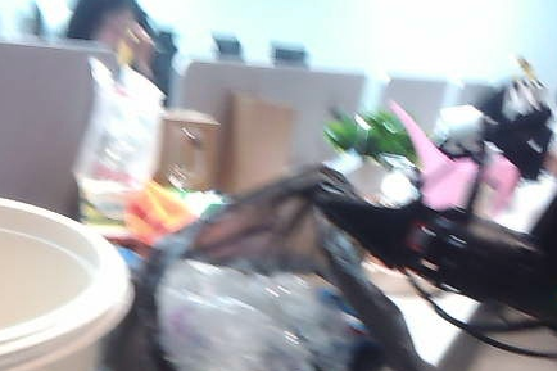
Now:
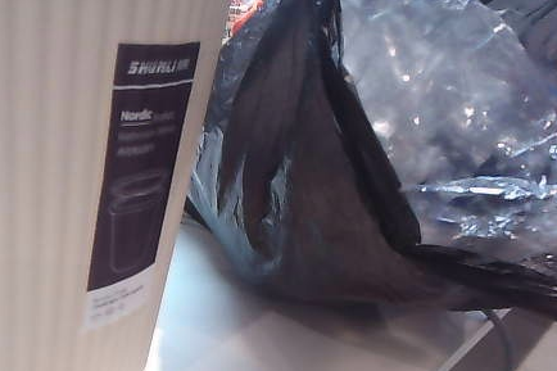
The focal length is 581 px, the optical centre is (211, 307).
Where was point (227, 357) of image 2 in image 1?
out of view
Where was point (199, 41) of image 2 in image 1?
out of view
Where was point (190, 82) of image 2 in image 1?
out of view
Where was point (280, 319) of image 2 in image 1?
out of view
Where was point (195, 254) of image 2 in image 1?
out of view
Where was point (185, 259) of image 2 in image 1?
out of view
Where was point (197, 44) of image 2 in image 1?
out of view
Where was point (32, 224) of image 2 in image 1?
out of view
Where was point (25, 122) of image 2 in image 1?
out of view
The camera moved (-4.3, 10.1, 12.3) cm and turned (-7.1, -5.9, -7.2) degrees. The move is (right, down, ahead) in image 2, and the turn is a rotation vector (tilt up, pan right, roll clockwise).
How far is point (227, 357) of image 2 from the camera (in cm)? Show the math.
Match in image 1: out of view, so can't triangulate
Estimated depth: about 37.9 cm
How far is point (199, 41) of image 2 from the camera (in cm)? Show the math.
Match in image 1: out of view, so can't triangulate
Estimated depth: about 21.9 cm
